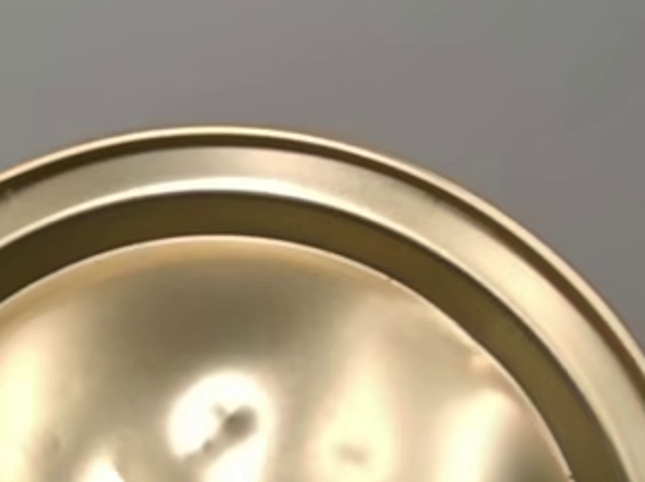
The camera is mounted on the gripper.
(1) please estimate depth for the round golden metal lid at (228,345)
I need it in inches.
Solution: 6.0in.
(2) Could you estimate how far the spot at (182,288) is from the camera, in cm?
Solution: 15.7cm.
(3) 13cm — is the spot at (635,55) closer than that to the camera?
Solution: No.
